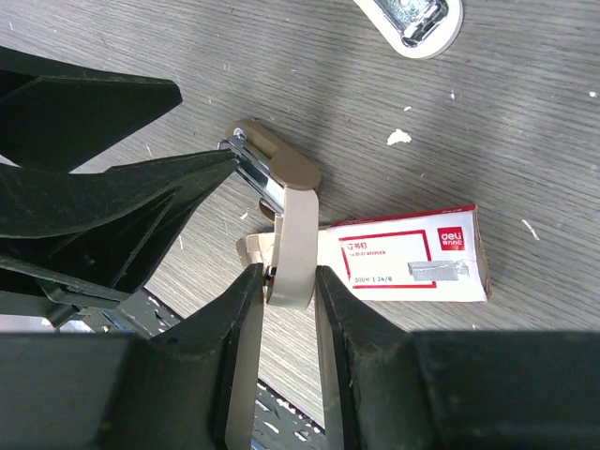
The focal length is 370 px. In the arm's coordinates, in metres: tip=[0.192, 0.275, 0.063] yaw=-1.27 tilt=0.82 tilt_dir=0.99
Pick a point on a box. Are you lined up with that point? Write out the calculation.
Box: pixel (422, 257)
Where the gripper would land if lowered vertically: (337, 246)
Gap right in the image ~ 0.041 m
Gap up in the image ~ 0.003 m
Image right, in the arm's axes = (cos(yaw), sin(yaw)) = (cos(-1.27), sin(-1.27)) = (0.296, -0.955)
Image up, in the arm's axes = (-sin(yaw), cos(yaw)) = (0.955, 0.296)
Move = gap right * image right + gap up * image up = 0.041 * (0.296, -0.955) + 0.003 * (0.955, 0.296) = (0.015, -0.038) m
New position = tip + move = (0.192, 0.275) + (0.015, -0.038) = (0.207, 0.237) m
Length of the move = sqrt(0.015**2 + (-0.038)**2) = 0.041 m
Lined up (within 0.02 m)? 0.041 >= 0.02, so no
